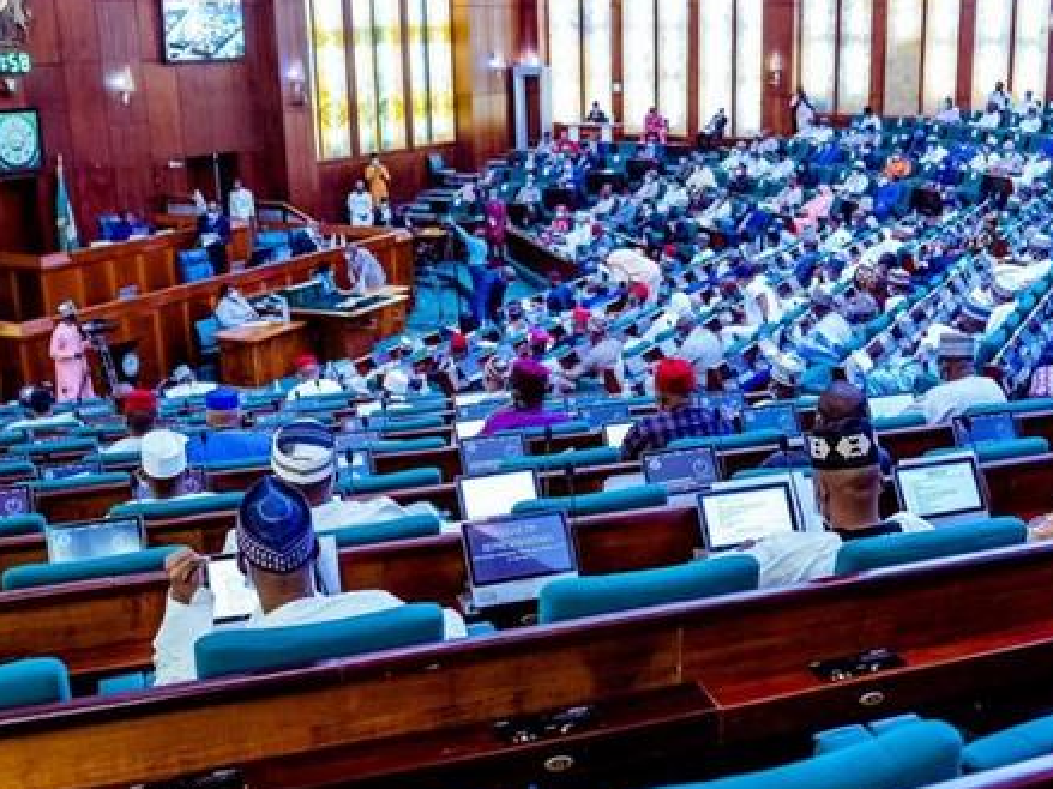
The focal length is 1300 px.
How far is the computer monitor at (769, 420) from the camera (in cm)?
591.4
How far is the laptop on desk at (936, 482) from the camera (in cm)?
409.4
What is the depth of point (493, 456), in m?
5.09
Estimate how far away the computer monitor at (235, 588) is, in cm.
327.9
